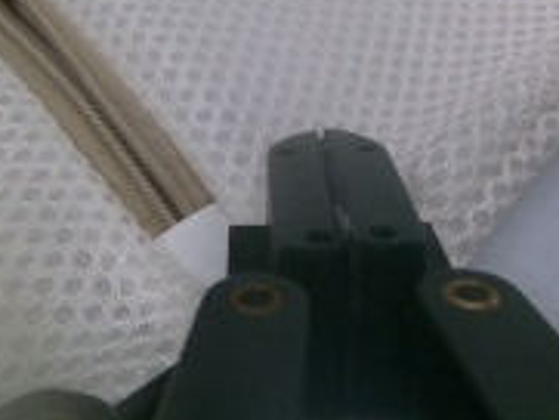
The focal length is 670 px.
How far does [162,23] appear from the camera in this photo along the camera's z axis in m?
0.125

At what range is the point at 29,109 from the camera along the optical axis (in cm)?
9.5

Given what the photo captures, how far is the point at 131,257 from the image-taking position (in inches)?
3.39

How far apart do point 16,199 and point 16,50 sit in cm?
4.6

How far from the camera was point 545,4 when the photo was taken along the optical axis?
124mm

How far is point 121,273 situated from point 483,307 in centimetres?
4.3

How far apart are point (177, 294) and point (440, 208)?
3.7cm

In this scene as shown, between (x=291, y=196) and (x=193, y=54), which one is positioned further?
(x=193, y=54)

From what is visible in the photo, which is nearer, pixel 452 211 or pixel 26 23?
pixel 452 211

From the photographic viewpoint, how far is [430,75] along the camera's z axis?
11.0cm

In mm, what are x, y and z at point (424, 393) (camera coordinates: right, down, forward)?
(15, 19, 71)

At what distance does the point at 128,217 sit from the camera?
89 millimetres

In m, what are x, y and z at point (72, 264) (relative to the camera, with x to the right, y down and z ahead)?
(-0.026, 0.007, 0.085)

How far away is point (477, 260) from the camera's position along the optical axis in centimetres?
9.8

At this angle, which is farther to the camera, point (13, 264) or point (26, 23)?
point (26, 23)

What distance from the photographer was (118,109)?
0.322 ft

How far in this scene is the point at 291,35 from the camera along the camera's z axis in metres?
0.120

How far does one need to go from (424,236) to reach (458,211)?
0.018m

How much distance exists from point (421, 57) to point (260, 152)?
0.035 metres

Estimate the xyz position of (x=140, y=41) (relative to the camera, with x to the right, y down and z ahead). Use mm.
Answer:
(-26, -31, 122)

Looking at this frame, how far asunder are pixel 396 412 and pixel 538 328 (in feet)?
0.071
